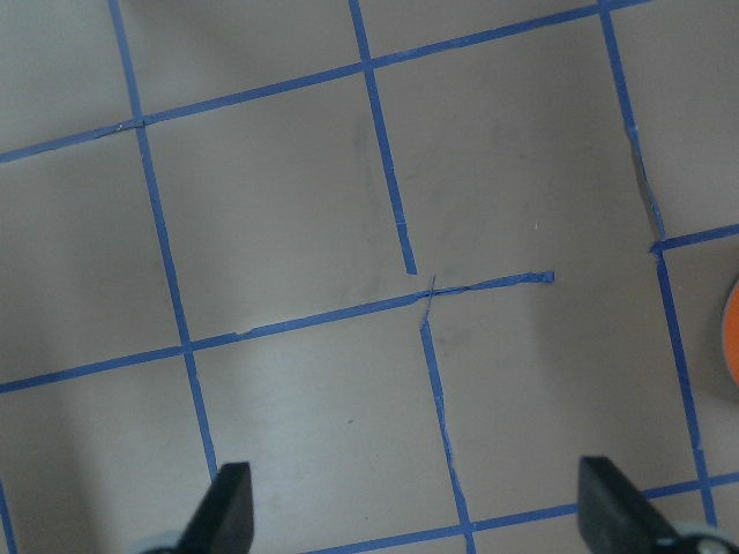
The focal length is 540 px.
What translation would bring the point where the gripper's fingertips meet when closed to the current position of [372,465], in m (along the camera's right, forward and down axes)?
(-0.011, 0.385, 0.132)

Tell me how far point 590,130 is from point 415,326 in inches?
10.20

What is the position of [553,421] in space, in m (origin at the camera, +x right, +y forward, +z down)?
(0.181, 0.532, 0.142)

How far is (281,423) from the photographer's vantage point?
1.809ft

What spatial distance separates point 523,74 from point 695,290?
10.66 inches

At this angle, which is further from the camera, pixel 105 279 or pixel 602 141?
pixel 105 279

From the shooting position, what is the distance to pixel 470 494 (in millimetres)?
539

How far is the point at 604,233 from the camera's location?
52.8 cm

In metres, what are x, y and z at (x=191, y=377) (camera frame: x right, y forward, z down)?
(-0.187, 0.557, 0.103)

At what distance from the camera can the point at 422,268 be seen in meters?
0.54

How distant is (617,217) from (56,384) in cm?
60.3

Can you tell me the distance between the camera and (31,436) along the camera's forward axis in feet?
1.87

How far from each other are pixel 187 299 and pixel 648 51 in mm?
524

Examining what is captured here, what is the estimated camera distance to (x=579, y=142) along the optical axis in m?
0.53

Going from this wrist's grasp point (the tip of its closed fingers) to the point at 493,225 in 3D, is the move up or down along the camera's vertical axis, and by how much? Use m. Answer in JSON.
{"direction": "up", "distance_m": 0.111}

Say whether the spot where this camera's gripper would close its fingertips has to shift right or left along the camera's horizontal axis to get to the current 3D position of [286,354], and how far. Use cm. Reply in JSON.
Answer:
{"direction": "left", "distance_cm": 9.8}

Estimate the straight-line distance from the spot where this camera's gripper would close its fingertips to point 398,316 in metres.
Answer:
0.38

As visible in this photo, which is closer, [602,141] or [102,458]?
[602,141]

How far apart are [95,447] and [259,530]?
0.637 ft

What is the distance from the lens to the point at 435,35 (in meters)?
0.54

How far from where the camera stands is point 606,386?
529 millimetres

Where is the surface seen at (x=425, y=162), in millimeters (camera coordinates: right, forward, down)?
(55, 539, -117)

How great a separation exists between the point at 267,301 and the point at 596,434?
355mm

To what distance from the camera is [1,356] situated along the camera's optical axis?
1.874 ft
